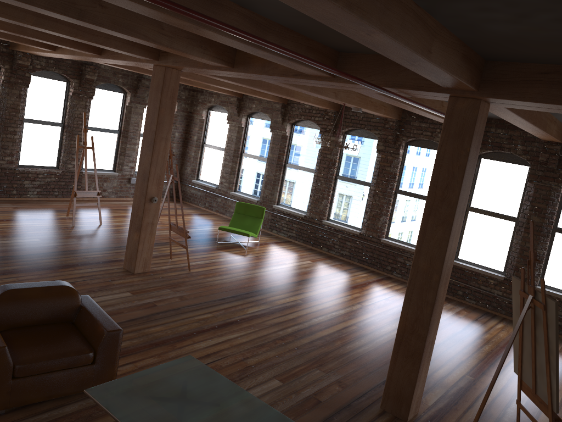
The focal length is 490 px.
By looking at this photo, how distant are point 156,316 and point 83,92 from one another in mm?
6994

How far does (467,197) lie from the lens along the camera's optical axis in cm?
456

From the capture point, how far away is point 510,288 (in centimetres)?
852

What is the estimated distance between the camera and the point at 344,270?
971 centimetres

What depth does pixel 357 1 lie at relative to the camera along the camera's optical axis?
95.8 inches

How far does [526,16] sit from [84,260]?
6.76 m

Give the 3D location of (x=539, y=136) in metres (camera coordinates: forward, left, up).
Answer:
(7.47, -3.97, 0.80)

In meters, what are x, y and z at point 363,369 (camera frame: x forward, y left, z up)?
(5.56, -0.94, -2.07)

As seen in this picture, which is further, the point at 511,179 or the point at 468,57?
the point at 511,179

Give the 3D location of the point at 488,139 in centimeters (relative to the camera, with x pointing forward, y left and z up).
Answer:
(874, -373, 87)

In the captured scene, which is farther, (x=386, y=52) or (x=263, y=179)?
(x=263, y=179)

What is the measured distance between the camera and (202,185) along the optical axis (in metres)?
13.3

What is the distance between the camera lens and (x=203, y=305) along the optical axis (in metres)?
6.56

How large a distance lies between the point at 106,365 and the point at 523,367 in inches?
148

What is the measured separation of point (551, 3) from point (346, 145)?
5390mm

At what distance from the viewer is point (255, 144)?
40.7 ft

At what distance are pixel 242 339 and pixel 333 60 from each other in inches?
131

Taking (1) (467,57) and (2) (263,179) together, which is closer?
(1) (467,57)

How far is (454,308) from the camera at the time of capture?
853 cm

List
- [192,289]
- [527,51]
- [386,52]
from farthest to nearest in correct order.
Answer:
[192,289], [527,51], [386,52]

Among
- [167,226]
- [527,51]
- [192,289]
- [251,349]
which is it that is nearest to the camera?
[527,51]

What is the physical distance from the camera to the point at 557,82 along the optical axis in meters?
3.79

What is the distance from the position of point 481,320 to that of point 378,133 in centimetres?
408
